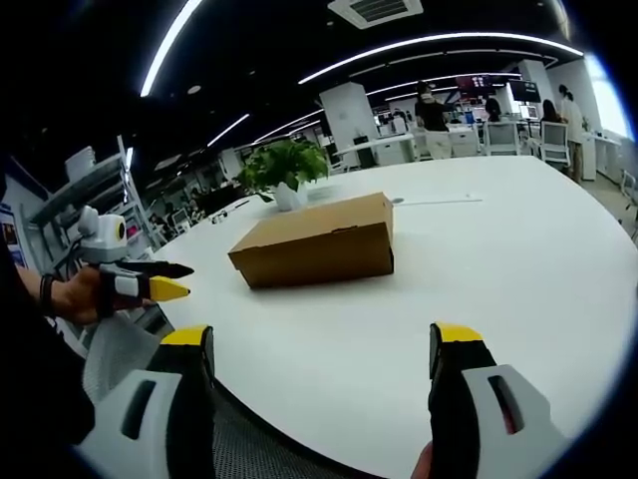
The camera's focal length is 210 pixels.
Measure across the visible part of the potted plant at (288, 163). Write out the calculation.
True size ≈ 26.1 cm
Edges: (269, 192), (306, 139)
Size in the image = √((306 − 269)² + (192 − 139)²) = 65 px
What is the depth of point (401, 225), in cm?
45.0
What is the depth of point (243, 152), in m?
5.40
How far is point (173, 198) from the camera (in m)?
4.94
